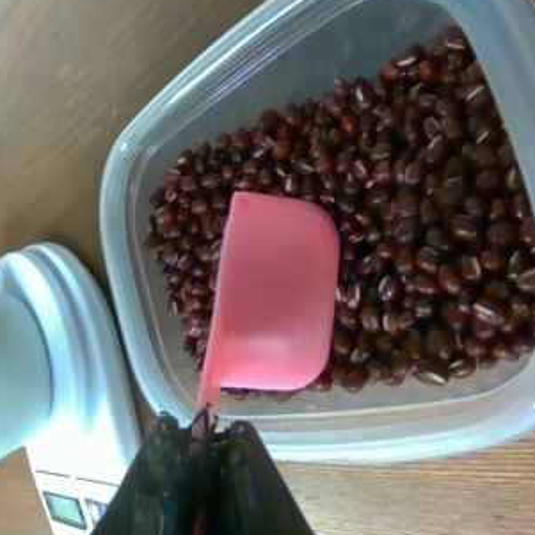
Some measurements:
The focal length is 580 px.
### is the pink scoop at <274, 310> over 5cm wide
no

